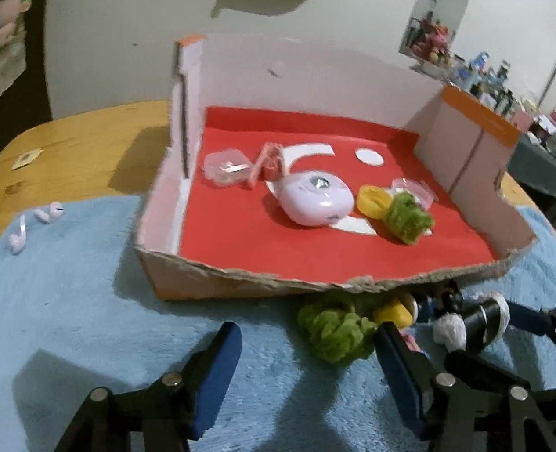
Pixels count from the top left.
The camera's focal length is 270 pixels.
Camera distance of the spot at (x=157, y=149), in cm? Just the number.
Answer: 25.5
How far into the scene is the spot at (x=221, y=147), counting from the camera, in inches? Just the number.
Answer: 9.9
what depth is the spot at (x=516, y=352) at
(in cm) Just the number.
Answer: 12.9
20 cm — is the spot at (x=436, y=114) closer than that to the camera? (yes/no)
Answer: no
